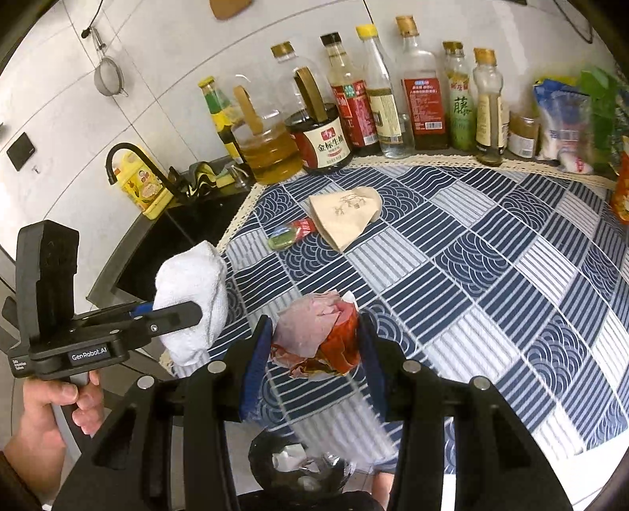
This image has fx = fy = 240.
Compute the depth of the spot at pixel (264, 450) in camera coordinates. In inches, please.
about 18.0 in

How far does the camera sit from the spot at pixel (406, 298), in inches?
about 9.4 in

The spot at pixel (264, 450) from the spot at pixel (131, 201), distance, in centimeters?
about 84.0 cm

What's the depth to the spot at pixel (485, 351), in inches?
about 6.8 in

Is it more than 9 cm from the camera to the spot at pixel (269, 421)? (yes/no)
yes

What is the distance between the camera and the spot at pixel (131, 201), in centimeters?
about 62.5 cm

